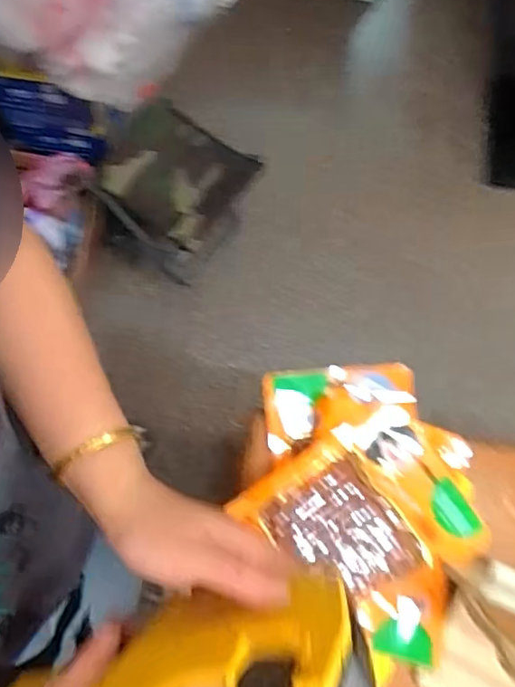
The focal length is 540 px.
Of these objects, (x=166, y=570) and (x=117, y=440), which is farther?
(x=117, y=440)

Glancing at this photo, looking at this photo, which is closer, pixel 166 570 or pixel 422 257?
pixel 166 570

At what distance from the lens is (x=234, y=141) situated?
1.375 m

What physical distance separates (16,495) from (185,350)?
1011 millimetres

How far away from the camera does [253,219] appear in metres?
1.401

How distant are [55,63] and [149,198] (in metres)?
0.381

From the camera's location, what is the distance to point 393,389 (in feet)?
1.967

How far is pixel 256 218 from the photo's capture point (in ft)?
4.602

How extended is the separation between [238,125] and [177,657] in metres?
1.311

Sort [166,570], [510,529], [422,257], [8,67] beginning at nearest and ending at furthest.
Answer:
[166,570] < [510,529] < [8,67] < [422,257]

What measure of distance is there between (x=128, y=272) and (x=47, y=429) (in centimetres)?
102.5

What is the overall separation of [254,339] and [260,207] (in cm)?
35.5

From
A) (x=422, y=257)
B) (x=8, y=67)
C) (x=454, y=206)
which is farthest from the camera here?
(x=454, y=206)

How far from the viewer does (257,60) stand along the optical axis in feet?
4.950

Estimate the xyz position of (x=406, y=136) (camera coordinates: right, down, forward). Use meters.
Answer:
(0.413, -0.591, 1.525)

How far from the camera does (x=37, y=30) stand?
0.691 m

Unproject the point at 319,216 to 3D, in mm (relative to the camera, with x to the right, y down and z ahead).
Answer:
(154, -336, 1403)

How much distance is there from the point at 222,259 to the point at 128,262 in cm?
26.1

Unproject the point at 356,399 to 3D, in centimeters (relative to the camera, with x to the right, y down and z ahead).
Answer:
(10.1, 5.7, 59.6)

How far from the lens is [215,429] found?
4.207 feet

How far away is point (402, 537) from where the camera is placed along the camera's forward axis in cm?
55.6

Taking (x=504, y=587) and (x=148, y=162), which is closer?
(x=504, y=587)

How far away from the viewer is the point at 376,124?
5.028 ft
